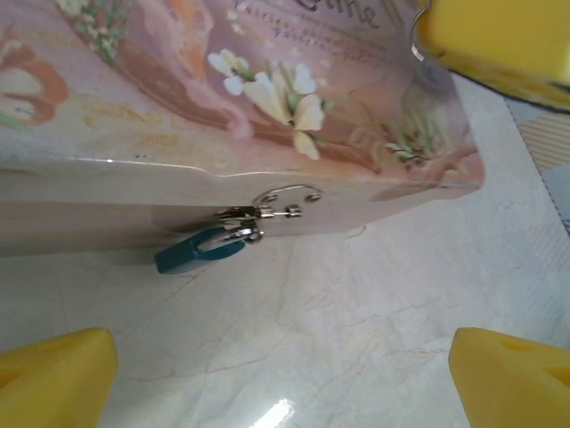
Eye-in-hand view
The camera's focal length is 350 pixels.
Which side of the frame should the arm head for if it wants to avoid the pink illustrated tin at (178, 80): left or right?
Right

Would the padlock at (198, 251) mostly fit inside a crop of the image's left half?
Yes

